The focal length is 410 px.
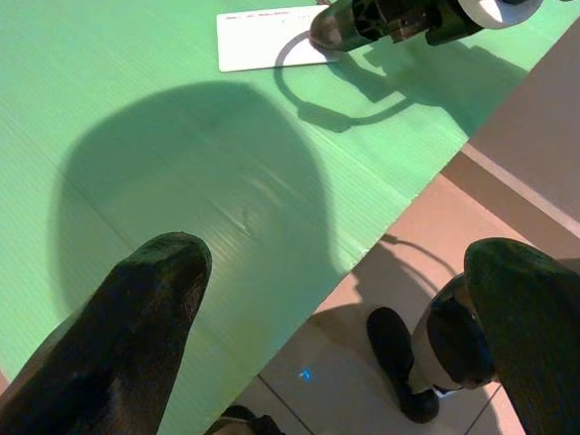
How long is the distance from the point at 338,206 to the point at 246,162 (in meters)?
0.06

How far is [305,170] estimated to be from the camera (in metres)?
0.25

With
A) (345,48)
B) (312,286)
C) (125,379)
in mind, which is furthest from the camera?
(345,48)

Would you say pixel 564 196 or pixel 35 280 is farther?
pixel 564 196

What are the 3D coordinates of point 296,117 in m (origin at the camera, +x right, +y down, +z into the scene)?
(0.004, -0.064, 0.264)

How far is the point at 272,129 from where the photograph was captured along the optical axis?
0.26 meters

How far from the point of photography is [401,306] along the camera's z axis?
29.54 inches

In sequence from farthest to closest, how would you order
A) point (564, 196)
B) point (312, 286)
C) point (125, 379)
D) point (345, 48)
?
1. point (564, 196)
2. point (345, 48)
3. point (312, 286)
4. point (125, 379)

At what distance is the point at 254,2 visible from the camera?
308 mm

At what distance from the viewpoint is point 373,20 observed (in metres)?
0.22

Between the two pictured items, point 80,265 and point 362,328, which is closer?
point 80,265

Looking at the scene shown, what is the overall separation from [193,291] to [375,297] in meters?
0.70

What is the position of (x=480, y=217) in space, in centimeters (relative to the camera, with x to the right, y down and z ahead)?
(37.7, 0.0, 79.5)

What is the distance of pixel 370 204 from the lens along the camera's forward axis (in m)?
0.24

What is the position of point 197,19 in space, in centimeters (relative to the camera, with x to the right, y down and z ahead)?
(-6.8, -14.5, 30.2)

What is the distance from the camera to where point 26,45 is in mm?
295

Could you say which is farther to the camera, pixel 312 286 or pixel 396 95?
pixel 396 95

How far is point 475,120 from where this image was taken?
25.5 centimetres

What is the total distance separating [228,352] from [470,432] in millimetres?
641

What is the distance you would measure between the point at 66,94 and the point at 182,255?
245 mm

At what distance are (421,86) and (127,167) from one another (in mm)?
194

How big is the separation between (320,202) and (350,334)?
1.804 ft

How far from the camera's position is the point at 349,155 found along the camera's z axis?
25.2 centimetres
